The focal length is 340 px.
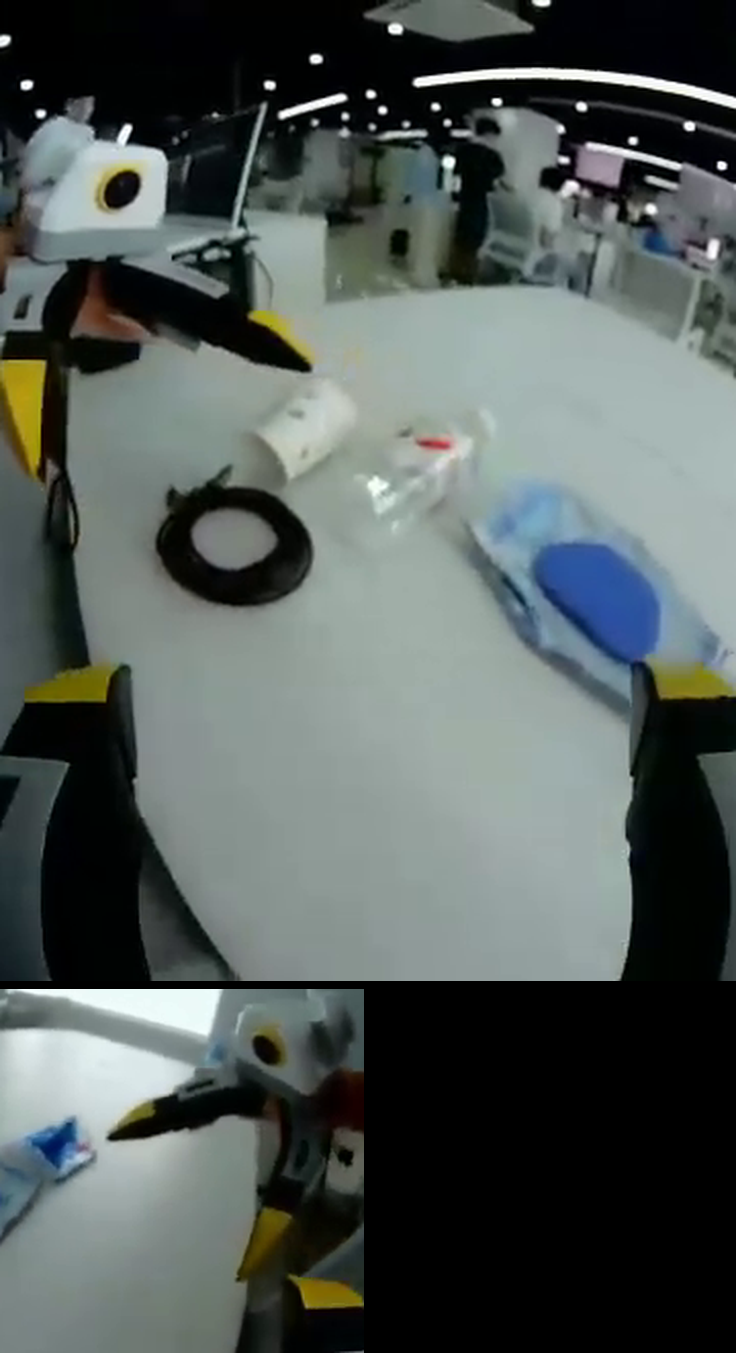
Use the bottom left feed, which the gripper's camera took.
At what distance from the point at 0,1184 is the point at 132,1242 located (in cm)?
17.0

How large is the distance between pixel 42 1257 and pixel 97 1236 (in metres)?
0.07

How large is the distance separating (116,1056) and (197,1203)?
3.649 ft

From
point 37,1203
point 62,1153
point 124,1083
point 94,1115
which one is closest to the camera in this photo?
point 37,1203

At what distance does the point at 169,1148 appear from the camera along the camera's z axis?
669 millimetres

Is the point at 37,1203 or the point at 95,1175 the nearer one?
the point at 37,1203

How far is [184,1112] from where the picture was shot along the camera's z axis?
0.918 ft

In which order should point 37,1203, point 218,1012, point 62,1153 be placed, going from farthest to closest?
point 218,1012 > point 62,1153 > point 37,1203

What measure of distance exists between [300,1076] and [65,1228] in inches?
11.06

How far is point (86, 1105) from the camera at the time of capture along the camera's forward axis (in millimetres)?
739

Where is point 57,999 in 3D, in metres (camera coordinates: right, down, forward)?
(-0.917, -1.353, 2.310)

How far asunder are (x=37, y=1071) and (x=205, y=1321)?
0.82 meters

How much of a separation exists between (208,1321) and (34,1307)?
16.4 cm

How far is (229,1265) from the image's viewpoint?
0.40 m

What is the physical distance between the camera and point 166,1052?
233.5cm

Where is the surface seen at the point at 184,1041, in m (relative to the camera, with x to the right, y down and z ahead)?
(0.049, -0.896, 2.291)

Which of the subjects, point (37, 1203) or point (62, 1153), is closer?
point (37, 1203)

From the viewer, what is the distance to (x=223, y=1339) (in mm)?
298

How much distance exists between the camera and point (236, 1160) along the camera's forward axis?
73.2 cm

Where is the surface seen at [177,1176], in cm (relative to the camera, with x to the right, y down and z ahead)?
(-0.6, 0.9, 57.0)

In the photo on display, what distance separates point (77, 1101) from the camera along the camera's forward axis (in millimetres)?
748

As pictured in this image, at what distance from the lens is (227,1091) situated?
10.95 inches

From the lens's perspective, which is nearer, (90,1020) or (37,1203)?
(37,1203)
